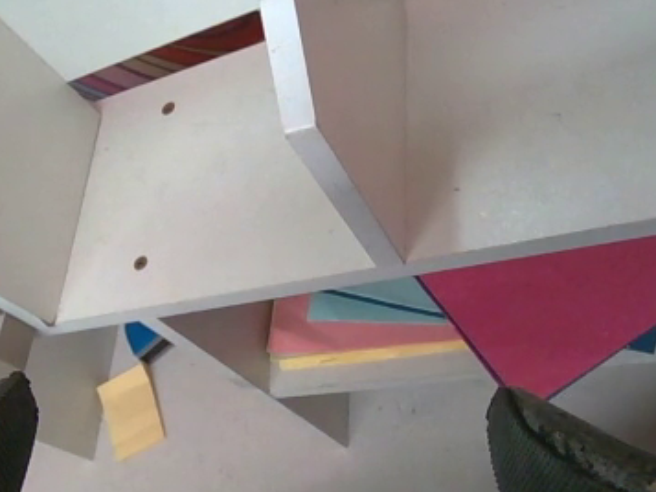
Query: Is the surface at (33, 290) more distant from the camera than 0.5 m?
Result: No
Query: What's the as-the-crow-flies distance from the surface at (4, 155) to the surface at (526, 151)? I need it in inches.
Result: 10 in
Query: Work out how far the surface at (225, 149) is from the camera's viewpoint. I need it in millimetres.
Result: 363 mm
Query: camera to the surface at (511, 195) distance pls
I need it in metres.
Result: 0.28 m
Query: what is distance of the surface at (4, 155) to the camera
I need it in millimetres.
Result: 351 mm
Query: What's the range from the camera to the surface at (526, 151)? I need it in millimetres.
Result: 288 mm
